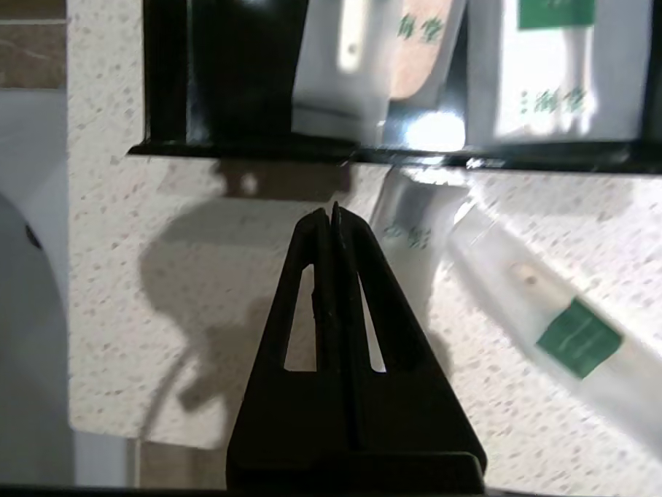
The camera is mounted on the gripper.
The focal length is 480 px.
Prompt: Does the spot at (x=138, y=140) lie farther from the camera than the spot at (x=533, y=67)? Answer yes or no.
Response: yes

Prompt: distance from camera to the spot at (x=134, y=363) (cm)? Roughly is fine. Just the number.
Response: 25

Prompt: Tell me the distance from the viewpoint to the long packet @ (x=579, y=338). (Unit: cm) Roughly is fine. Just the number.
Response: 22

